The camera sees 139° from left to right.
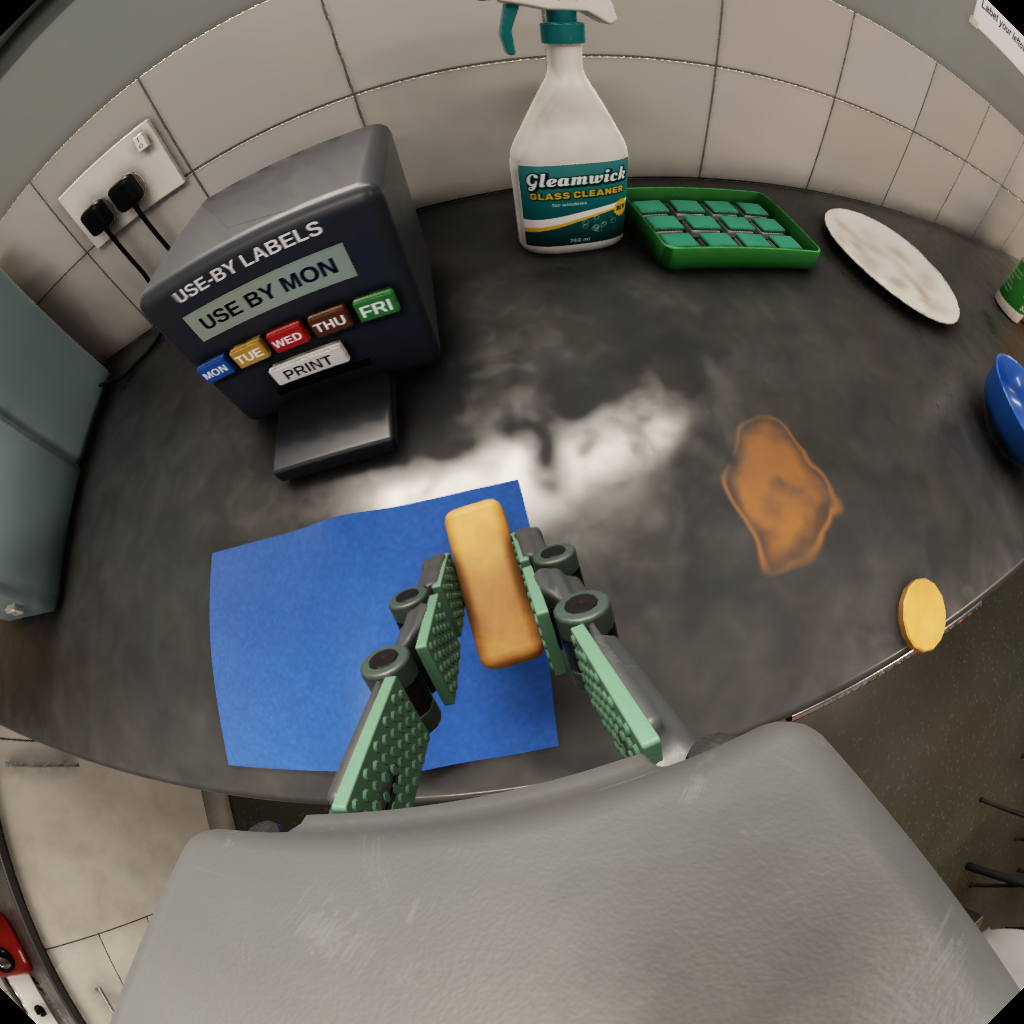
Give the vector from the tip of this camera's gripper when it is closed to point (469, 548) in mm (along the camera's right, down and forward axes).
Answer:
(-9, -14, 15)

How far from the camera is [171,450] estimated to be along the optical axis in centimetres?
32.9

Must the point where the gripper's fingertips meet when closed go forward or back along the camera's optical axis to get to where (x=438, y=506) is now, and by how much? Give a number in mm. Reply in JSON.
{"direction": "forward", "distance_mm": 103}

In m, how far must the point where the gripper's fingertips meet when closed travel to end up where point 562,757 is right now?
0.123

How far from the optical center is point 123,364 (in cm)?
41.7

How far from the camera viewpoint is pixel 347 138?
207mm

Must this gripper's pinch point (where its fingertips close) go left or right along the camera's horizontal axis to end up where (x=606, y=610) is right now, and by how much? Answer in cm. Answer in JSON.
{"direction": "right", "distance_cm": 3.4}

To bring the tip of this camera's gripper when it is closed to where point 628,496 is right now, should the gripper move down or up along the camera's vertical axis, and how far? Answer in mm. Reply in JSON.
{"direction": "up", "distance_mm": 40}

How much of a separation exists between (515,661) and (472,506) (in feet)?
0.233

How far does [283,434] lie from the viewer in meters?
0.286

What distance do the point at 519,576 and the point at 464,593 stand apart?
2.5 cm

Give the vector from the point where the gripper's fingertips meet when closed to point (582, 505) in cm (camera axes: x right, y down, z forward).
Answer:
(5.4, -3.4, 9.5)

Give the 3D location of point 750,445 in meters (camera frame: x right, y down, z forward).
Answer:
(0.169, -0.047, 0.263)

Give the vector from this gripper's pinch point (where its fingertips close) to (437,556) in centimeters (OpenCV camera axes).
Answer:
(-2.3, -1.1, 1.1)

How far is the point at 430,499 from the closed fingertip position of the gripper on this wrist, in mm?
121

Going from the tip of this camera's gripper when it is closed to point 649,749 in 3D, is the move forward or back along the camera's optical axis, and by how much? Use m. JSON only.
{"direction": "back", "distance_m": 0.107}

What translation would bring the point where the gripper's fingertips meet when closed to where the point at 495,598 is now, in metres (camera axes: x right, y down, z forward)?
(0.002, 0.006, 0.006)

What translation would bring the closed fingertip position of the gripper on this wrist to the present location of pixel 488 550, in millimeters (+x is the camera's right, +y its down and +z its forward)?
(-1, -13, 14)

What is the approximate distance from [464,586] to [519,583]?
24 millimetres

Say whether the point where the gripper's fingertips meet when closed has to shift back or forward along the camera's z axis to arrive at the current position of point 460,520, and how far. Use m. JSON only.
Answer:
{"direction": "forward", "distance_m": 0.020}
